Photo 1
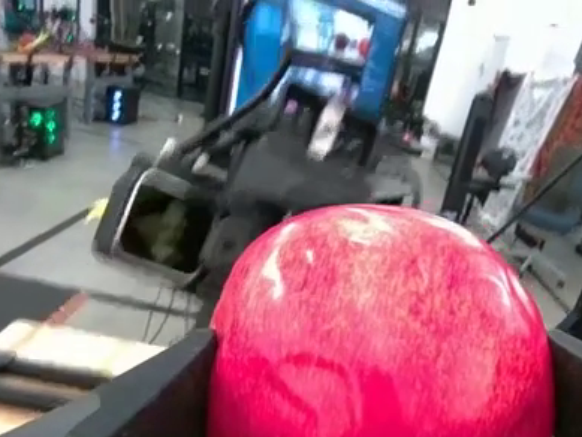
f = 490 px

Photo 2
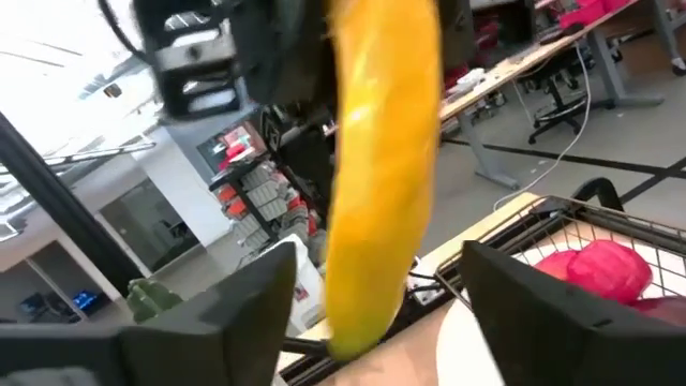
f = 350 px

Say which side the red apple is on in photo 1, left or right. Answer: Right
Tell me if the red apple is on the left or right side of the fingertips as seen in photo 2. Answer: Right
